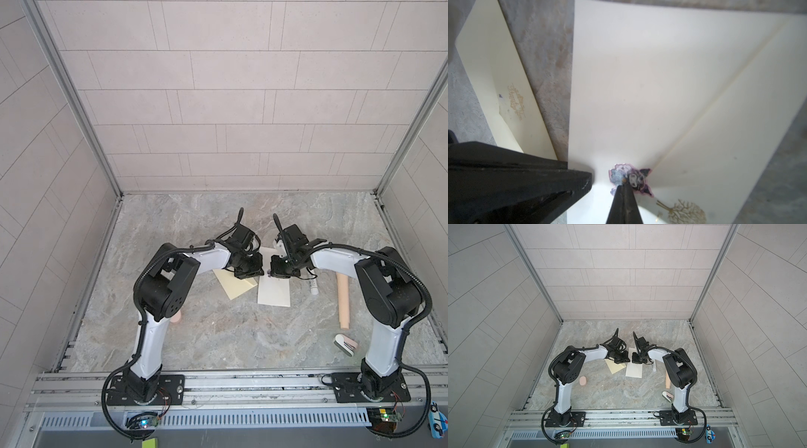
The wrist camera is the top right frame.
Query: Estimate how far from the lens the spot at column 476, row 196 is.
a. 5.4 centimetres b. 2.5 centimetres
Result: a. 5.4 centimetres
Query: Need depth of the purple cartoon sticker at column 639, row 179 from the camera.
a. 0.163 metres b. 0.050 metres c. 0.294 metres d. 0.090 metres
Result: d. 0.090 metres
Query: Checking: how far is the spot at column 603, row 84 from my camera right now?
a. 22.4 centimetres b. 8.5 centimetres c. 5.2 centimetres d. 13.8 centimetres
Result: b. 8.5 centimetres
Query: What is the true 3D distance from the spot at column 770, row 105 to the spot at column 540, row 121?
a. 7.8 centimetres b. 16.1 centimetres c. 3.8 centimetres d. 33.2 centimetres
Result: b. 16.1 centimetres
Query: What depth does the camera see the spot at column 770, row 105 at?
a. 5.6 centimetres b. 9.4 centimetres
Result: a. 5.6 centimetres
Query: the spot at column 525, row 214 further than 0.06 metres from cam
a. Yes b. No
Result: a. Yes
